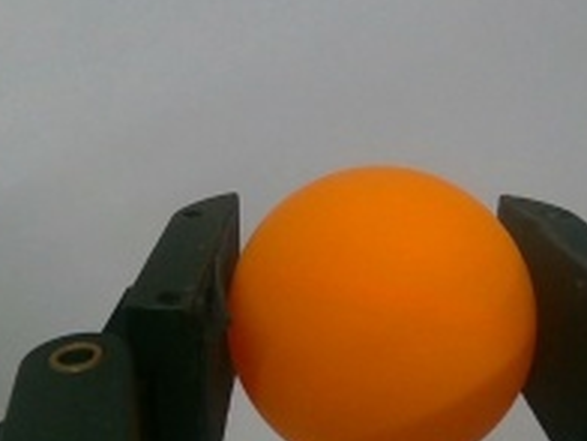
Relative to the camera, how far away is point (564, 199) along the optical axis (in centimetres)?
27.2

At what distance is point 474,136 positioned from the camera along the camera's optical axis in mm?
286

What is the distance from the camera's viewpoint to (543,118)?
0.295 meters

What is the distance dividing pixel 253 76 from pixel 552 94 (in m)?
0.140

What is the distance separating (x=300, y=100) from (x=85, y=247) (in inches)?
4.43

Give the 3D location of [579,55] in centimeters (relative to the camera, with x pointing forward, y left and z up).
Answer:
(32.0, -14.1, 8.1)

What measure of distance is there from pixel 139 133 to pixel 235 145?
4.0 centimetres

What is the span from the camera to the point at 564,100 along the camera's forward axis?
30.3 centimetres

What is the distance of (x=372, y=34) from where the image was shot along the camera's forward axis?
1.033ft

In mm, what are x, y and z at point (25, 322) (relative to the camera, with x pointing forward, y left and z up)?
(224, 93, -35)

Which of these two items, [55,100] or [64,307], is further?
[55,100]

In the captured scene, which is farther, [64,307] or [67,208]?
[67,208]

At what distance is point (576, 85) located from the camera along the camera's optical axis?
1.014ft

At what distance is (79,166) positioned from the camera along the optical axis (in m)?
0.260

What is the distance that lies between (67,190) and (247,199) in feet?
0.229

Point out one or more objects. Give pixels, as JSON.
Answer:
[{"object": "orange ball", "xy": [384, 319]}]

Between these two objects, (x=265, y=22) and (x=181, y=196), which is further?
(x=265, y=22)

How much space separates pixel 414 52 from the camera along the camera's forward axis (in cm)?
31.1
